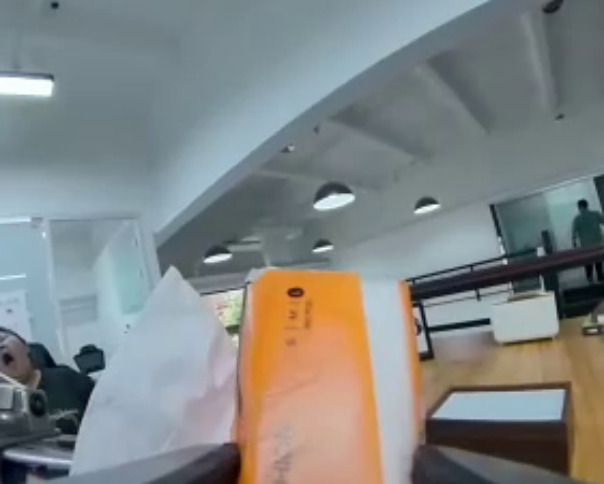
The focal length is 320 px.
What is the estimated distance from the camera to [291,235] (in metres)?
7.354

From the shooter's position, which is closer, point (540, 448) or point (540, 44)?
point (540, 448)

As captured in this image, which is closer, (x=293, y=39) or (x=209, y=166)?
(x=293, y=39)

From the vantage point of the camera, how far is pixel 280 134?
7.203ft

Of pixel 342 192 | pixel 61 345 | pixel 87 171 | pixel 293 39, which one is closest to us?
pixel 293 39

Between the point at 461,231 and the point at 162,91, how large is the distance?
5.717 m

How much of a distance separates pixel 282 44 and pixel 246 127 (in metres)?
0.643

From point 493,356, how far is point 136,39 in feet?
11.403

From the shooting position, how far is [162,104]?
3.311 meters

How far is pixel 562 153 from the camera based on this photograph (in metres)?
4.905

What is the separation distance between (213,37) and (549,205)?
6.116 m

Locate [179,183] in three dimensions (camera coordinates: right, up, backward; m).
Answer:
(-1.202, 0.584, -3.132)

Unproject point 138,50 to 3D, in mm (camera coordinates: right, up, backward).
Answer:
(-1517, 1803, -2716)

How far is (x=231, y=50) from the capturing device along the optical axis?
2472 mm

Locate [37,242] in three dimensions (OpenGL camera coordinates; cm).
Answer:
(-246.7, 6.5, -261.5)

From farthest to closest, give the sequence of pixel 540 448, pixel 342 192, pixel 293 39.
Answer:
pixel 342 192 > pixel 293 39 > pixel 540 448

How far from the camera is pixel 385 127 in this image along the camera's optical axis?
5.447 metres

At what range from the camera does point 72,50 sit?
2424 mm

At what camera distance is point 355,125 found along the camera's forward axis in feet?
16.768

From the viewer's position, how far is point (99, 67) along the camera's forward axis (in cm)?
274.4

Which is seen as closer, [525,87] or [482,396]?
[482,396]

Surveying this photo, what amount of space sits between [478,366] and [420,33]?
156.4cm

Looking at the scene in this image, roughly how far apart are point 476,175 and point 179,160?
549.1cm
